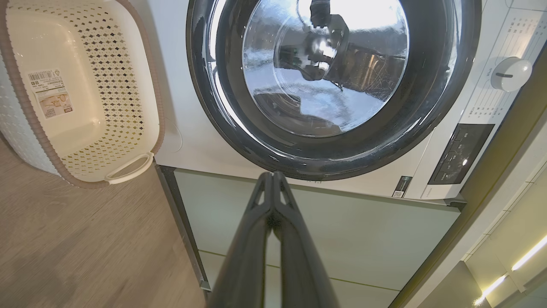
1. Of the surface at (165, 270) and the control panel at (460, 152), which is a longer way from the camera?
My answer is the surface at (165, 270).
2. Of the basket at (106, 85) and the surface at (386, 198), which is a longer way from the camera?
My answer is the surface at (386, 198).
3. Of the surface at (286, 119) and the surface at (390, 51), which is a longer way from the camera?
My answer is the surface at (286, 119).
